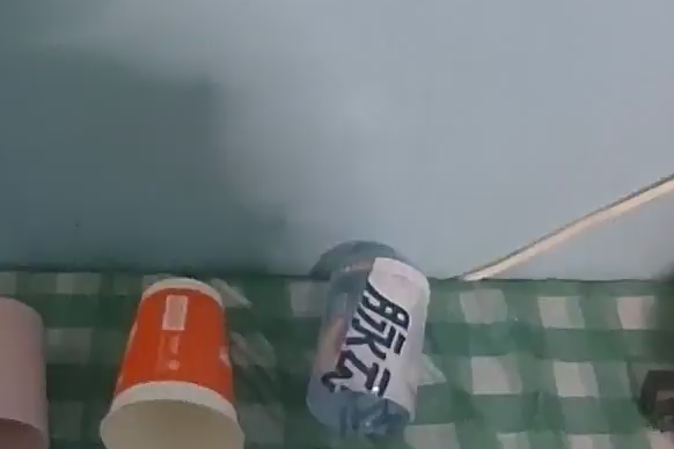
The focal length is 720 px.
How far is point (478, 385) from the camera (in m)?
0.493
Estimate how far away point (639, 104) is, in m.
0.401
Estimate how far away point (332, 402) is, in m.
0.434
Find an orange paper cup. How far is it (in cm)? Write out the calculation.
Pixel: (174, 419)
Endpoints: (123, 360), (232, 395)
Size in pixels = √((232 − 123)² + (395 − 360)²) = 114 px
Physical size ≈ 7.0 cm
Distance = focal length × physical size ÷ size in pixels = 720 × 7.0 ÷ 114 = 44.2 cm
